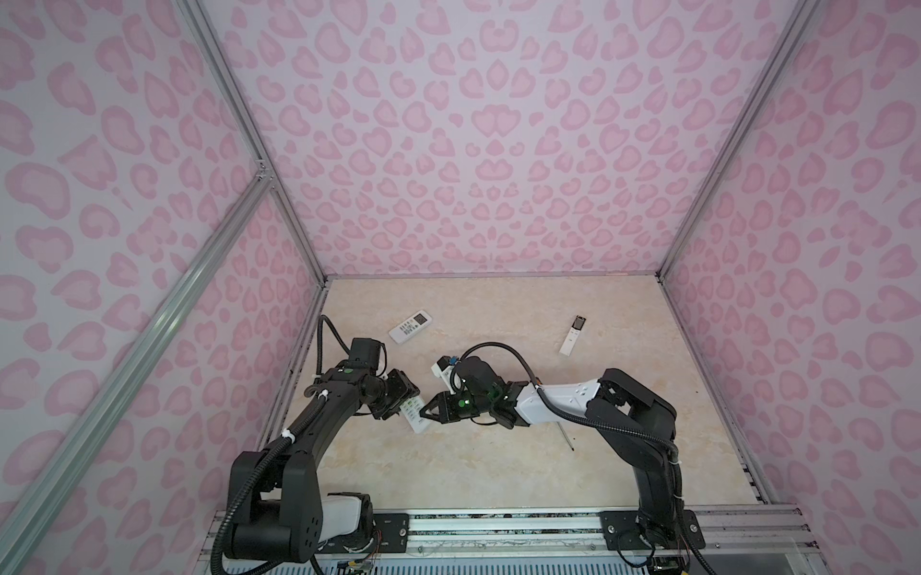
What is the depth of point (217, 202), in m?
0.788
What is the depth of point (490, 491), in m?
0.808
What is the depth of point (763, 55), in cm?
78.4
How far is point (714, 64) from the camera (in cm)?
79.6
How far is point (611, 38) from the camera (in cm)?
76.9
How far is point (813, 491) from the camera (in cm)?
74.5
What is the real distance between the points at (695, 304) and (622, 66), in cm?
71.1
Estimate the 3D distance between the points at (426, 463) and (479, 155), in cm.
78.7
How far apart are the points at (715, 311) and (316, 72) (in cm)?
119.9
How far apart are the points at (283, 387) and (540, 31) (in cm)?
108.8
